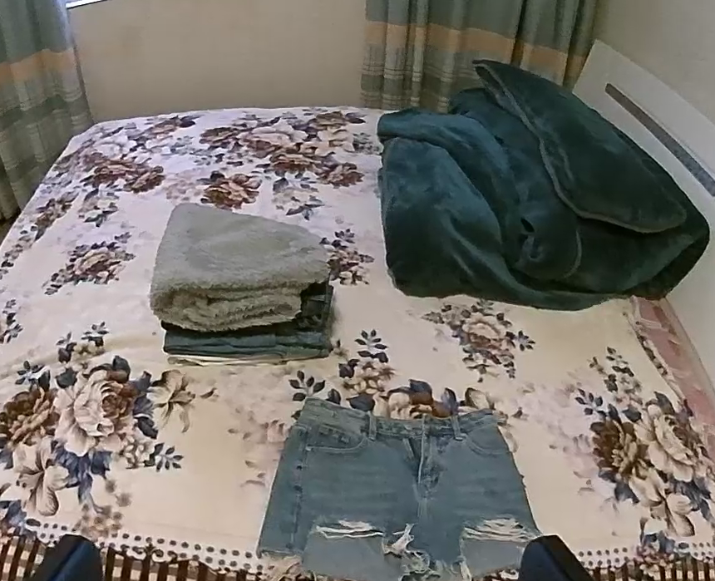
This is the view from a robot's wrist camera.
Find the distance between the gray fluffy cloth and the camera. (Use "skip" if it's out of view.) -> Maybe 829 mm.
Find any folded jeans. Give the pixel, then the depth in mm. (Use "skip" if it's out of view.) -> 256,343, 922 mm
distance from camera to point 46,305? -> That's 1037 mm.
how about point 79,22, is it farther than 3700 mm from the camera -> no
